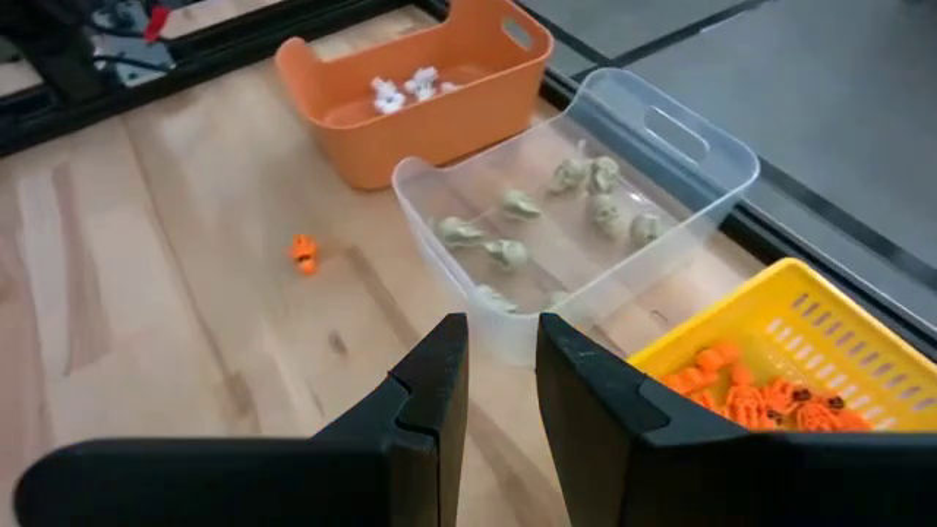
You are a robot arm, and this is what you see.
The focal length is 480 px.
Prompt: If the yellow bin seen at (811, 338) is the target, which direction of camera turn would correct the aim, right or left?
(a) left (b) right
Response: b

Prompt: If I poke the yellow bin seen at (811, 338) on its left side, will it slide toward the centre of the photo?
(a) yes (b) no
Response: b

